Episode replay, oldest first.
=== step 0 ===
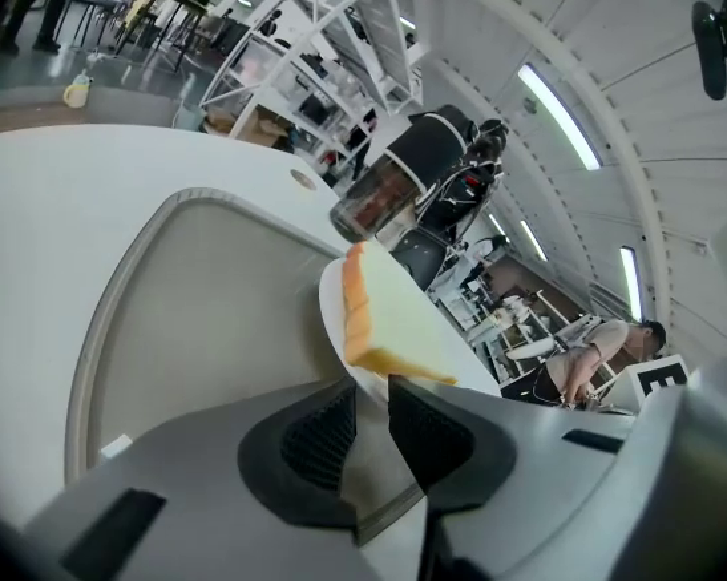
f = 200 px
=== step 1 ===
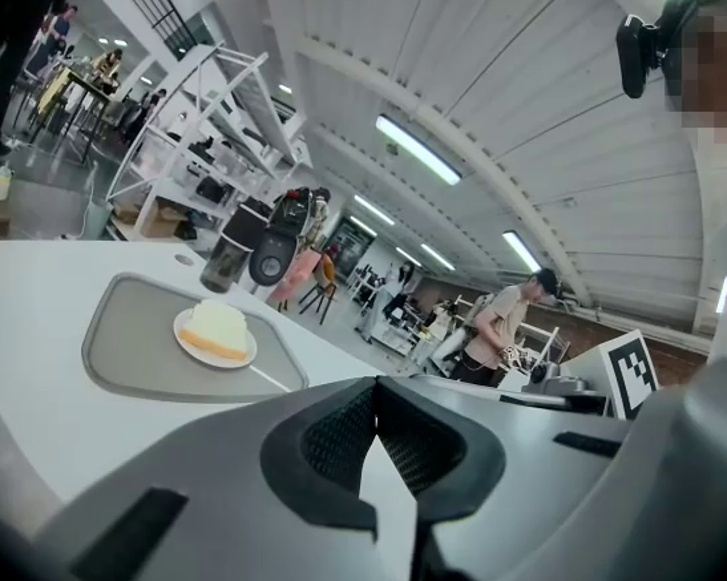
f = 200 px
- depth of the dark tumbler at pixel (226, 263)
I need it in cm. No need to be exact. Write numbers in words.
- Forty-four centimetres.
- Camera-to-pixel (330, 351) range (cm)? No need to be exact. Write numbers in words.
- Fifty-nine centimetres.
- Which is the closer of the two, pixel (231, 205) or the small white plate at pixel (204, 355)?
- The small white plate at pixel (204, 355).
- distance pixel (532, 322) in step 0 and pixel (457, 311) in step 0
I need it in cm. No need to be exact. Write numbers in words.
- One hundred eighty-six centimetres.
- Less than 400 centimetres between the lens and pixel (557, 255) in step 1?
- Yes.
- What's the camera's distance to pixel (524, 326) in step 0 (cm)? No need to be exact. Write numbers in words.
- Three hundred forty-nine centimetres.
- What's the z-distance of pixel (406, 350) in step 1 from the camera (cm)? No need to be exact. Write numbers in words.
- Three hundred eighty centimetres.
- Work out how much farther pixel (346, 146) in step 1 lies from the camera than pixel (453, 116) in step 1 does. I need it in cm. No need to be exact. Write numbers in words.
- One hundred seventy-two centimetres.
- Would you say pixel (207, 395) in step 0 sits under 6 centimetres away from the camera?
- No.
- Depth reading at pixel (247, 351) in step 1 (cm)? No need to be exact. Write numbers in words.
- Thirty-four centimetres.
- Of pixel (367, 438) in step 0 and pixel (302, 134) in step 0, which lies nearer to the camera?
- Pixel (367, 438) in step 0.
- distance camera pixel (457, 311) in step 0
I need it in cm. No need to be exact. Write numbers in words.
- Three hundred forty-four centimetres.
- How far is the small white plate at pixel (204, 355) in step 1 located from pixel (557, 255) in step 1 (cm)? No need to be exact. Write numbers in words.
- Three hundred forty-three centimetres.
